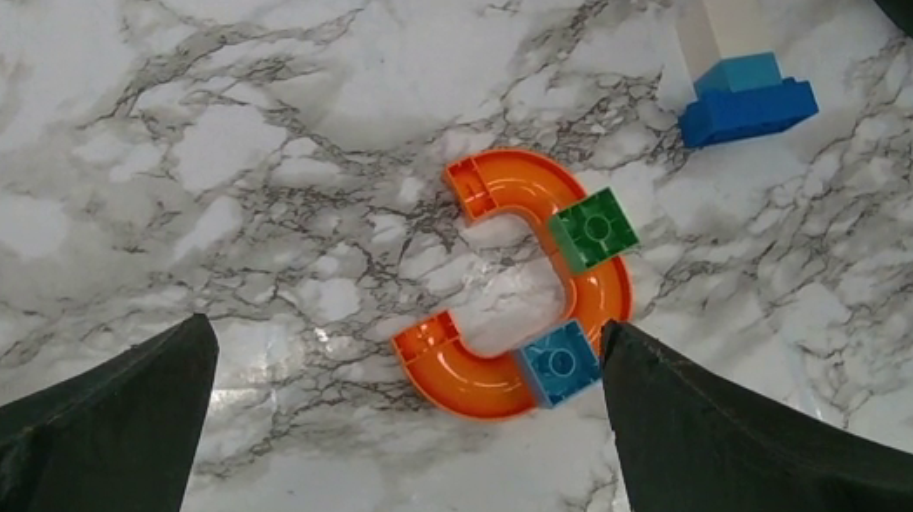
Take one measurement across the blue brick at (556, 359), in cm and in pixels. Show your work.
Real size ≈ 3.1 cm
Endpoints: (544, 334), (573, 393)
Apparent size = √((573 - 544)² + (393 - 334)²) = 66 px
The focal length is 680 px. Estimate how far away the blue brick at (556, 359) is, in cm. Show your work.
Distance from the camera = focal length · real size / apparent size = 680 · 3.1 / 66 = 31.9 cm
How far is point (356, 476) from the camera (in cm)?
33.2
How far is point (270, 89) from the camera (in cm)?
36.0
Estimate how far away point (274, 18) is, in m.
0.367
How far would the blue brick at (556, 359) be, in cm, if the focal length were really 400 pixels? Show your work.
Distance from the camera = focal length · real size / apparent size = 400 · 3.1 / 66 = 18.8 cm
